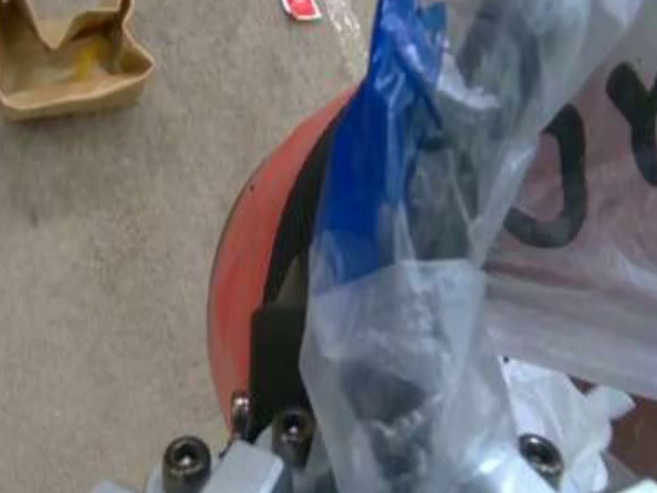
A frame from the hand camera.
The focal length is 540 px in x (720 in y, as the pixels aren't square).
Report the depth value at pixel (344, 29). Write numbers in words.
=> seven hundred fourteen millimetres
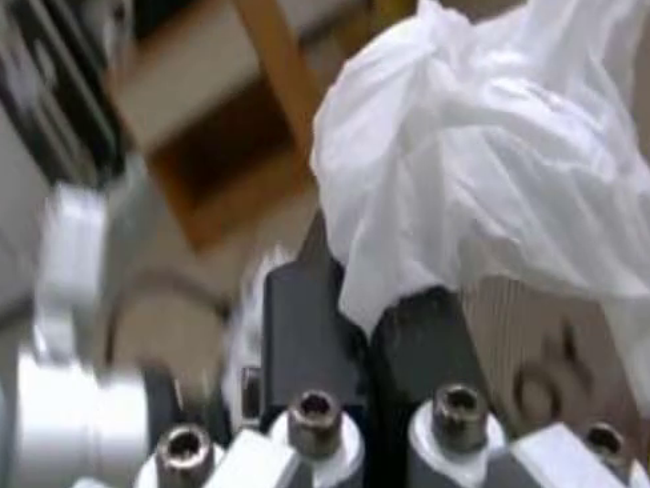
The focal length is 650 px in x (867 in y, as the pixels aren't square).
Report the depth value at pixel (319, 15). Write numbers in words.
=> two thousand three hundred forty-seven millimetres
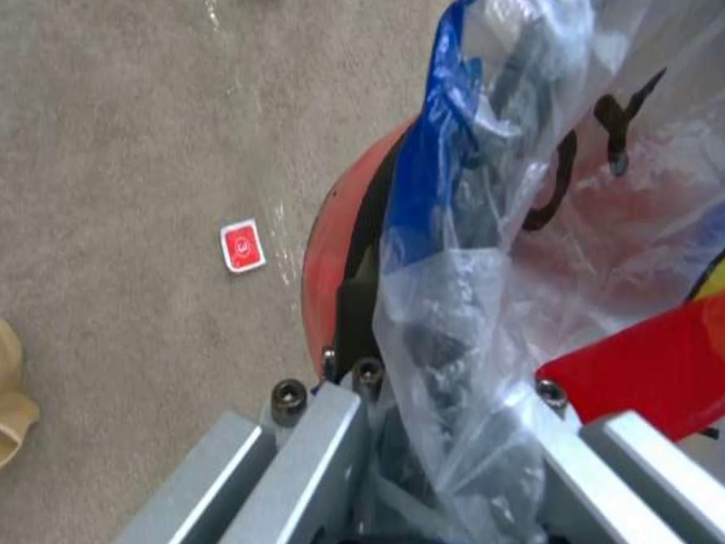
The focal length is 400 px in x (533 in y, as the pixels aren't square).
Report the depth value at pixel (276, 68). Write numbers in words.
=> five hundred seventy-eight millimetres
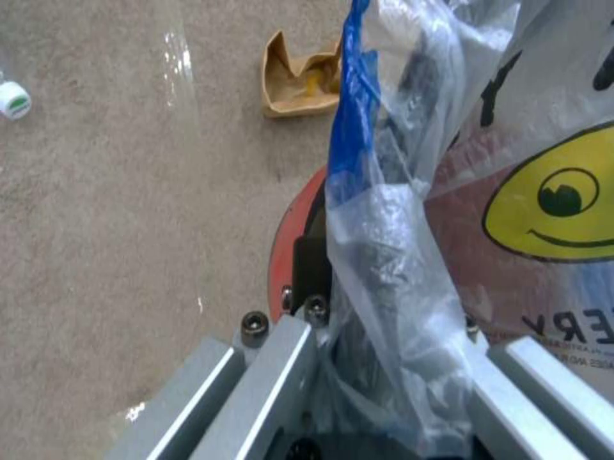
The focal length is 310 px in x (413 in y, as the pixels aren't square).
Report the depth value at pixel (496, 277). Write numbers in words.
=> one hundred sixty-four millimetres
